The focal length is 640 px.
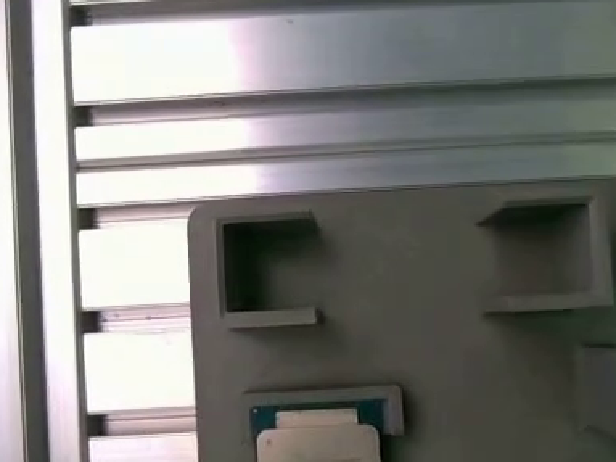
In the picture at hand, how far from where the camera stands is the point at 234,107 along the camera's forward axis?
25.5 centimetres

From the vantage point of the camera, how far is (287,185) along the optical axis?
250 mm

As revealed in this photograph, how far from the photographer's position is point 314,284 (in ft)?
0.782

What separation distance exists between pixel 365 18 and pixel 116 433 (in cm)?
18.8

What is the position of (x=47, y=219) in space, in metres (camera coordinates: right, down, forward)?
(-0.101, -0.004, 0.251)

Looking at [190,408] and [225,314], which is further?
[190,408]

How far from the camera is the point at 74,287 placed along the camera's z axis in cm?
24.8

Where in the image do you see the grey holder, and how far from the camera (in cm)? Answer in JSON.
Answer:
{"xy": [541, 429], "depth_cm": 22.9}

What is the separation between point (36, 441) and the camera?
241mm

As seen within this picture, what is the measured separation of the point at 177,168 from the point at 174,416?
0.313 feet

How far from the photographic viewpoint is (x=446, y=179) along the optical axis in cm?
24.8

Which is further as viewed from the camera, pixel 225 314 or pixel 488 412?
pixel 488 412

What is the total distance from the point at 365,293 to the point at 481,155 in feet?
0.232

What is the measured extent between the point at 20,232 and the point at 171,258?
6.0cm

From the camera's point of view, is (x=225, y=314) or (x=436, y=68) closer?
(x=225, y=314)

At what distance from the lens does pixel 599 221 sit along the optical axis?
19.9 centimetres

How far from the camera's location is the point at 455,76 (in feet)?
0.829

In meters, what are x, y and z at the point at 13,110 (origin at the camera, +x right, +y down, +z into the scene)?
(-0.114, -0.047, 0.256)
